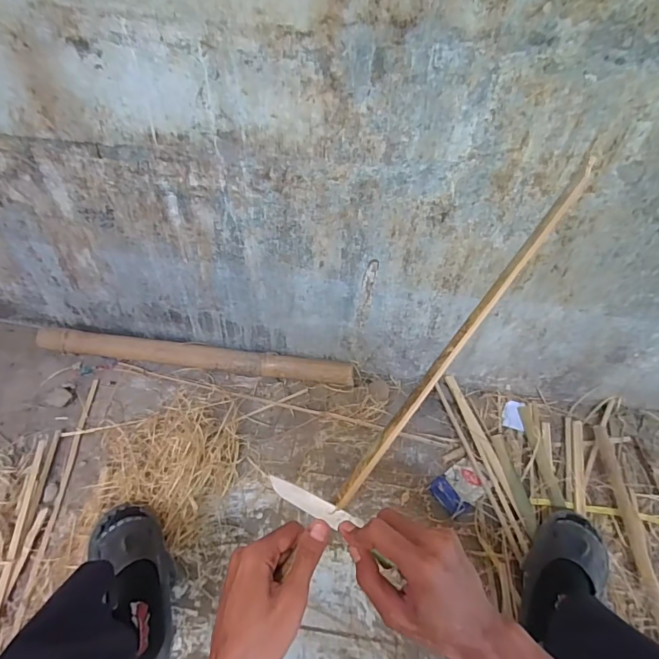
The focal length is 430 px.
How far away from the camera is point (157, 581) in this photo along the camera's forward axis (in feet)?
2.660

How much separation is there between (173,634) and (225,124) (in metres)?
0.940

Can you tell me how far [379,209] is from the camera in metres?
0.823

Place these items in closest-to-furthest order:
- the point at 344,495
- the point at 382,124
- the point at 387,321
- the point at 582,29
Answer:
the point at 344,495, the point at 582,29, the point at 382,124, the point at 387,321

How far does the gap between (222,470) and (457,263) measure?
0.684 meters

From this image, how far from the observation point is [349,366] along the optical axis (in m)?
1.166

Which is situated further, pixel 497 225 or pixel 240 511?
pixel 240 511

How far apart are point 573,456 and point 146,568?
0.997m

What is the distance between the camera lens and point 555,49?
599mm

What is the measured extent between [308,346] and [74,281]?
631mm

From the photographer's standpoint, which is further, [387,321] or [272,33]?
[387,321]

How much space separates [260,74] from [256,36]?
0.052 meters

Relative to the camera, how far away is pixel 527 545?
898 mm

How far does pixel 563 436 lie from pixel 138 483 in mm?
1038

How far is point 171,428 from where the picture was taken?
3.232ft

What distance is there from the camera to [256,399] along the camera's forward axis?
1143 millimetres

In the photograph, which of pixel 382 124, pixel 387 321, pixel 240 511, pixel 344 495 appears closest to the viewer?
pixel 344 495

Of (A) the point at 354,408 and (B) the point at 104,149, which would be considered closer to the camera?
(B) the point at 104,149

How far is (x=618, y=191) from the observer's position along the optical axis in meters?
0.738

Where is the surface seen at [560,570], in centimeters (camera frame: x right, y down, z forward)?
(43.1, 45.0, 80.0)

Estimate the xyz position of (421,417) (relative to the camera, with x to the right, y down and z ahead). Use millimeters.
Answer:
(248, 237, 1148)

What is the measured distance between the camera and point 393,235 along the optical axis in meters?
0.863

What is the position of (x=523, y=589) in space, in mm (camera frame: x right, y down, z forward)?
(384, 517, 849)
